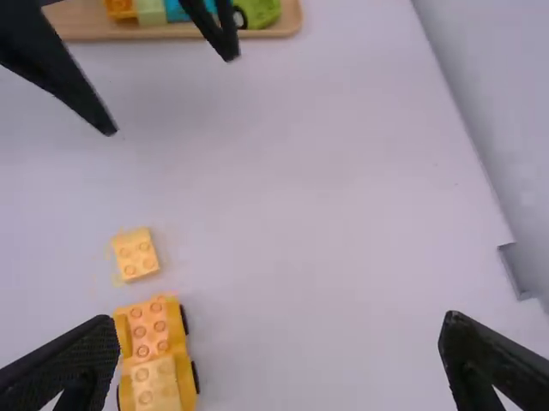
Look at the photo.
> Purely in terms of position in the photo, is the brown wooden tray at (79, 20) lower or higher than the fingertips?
Higher.
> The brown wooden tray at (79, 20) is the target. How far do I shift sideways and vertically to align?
22.6 cm to the left, 10.1 cm up.
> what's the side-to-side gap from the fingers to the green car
3.0 cm to the left.
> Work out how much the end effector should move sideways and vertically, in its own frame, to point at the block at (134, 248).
13.0 cm to the left, 9.2 cm down.
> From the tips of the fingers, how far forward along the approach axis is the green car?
About 39.6 cm.
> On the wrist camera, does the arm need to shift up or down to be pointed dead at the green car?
Up.
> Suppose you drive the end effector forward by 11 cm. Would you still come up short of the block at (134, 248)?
Yes.
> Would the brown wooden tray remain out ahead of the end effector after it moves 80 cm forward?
No.
